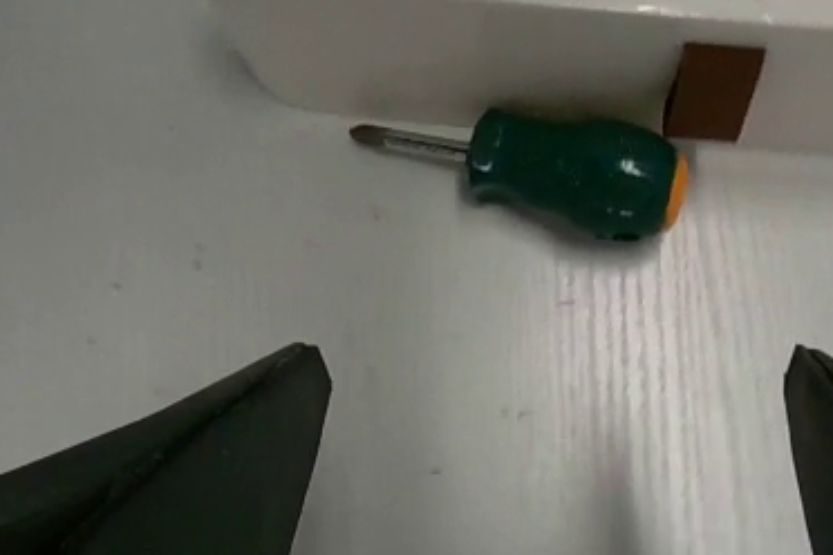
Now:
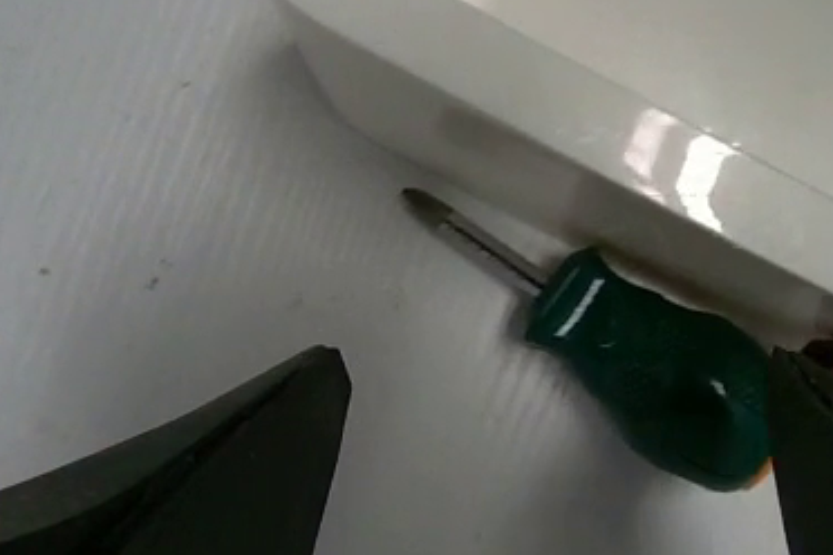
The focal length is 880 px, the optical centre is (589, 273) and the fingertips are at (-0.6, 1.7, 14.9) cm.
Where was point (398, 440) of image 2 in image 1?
[415, 309]
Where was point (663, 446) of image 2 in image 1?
[598, 217]
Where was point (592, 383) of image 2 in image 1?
[531, 196]
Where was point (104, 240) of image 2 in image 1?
[150, 247]
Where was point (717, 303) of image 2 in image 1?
[596, 106]
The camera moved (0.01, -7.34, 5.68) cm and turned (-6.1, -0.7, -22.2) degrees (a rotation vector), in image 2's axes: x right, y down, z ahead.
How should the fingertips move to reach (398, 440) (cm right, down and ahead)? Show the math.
Match in image 1: (415, 309)
Lens distortion: small
Corrected for the turn = (415, 309) rotated by (6.1, 0.7, 22.2) degrees = (442, 151)
Shift in y = 151 - 440 = -289 px
Pixels from centre = 151 - 273 = -122 px
Depth = (focal length · move down - pixels from centre · move ahead) / shift = (880 · (-7.34) - (-122) · 5.68) / (-289) = (-6459.2 - (-692.96)) / (-289) = -5766.24 / (-289) = 20.0 cm
Right of the camera = (x - centre x) · depth / focal length = (398 - 589) · 20.0 / 880 = -4.3 cm
Down from the camera = (y - centre y) · depth / focal length = (440 - 273) · 20.0 / 880 = 3.8 cm
Offset = (right, down, depth) - fingertips = (-4.3, 3.8, 20.0) - (-0.6, 1.7, 14.9) = (-3.7, 2.1, 5.1) cm
Between the fingers? no
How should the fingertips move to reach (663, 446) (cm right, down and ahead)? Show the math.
Match in image 1: (598, 217)
Lens distortion: small
Corrected for the turn = (598, 217) rotated by (6.1, 0.7, 22.2) degrees = (648, 134)
Shift in y = 134 - 446 = -312 px
Pixels from centre = 134 - 273 = -139 px
Depth = (focal length · move down - pixels from centre · move ahead) / shift = (880 · (-7.34) - (-139) · 5.68) / (-312) = (-6459.2 - (-789.52)) / (-312) = -5669.68 / (-312) = 18.2 cm
Right of the camera = (x - centre x) · depth / focal length = (663 - 589) · 18.2 / 880 = 1.5 cm
Down from the camera = (y - centre y) · depth / focal length = (446 - 273) · 18.2 / 880 = 3.6 cm
Offset = (right, down, depth) - fingertips = (1.5, 3.6, 18.2) - (-0.6, 1.7, 14.9) = (2.1, 1.9, 3.3) cm
Between the fingers? no
